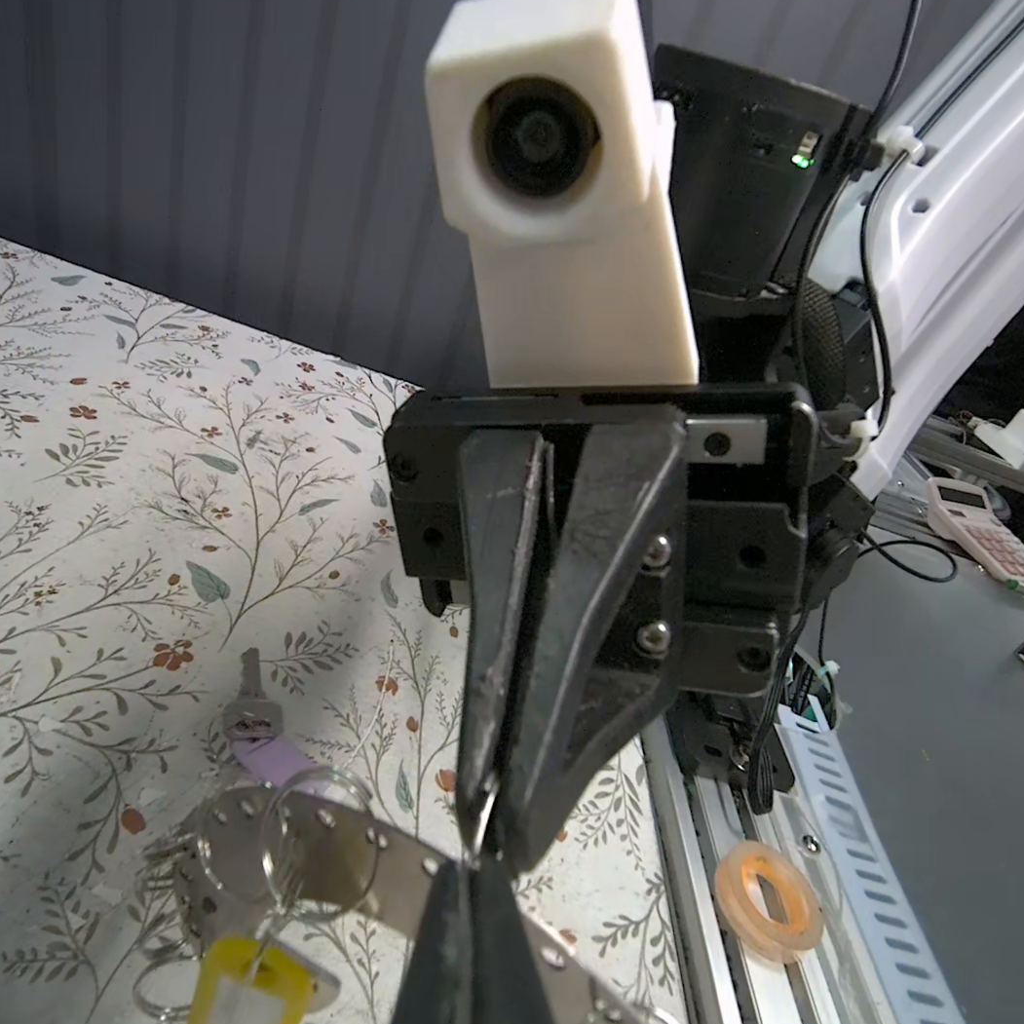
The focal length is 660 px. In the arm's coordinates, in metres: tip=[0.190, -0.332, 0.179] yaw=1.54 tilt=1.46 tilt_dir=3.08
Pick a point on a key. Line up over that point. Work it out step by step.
Key: pixel (253, 698)
Spot straight below the gripper: below the picture
Gap right in the picture ≈ -0.056 m
Gap up in the picture ≈ 0.167 m
Picture right, in the arm's axes = (cos(yaw), sin(yaw)) = (cos(1.54), sin(1.54)) = (0.031, 1.000)
Picture up, in the arm's axes = (-sin(yaw), cos(yaw)) = (-1.000, 0.031)
Move = gap right × picture right + gap up × picture up = -0.056 × (0.031, 1.000) + 0.167 × (-1.000, 0.031) = (-0.169, -0.051) m
Target = tip + move = (0.190, -0.332) + (-0.169, -0.051) = (0.021, -0.383) m
Length of the move = √((-0.169)² + (-0.051)²) = 0.177 m
Already lined up (within 0.02 m)? 0.177 ≥ 0.02, so no
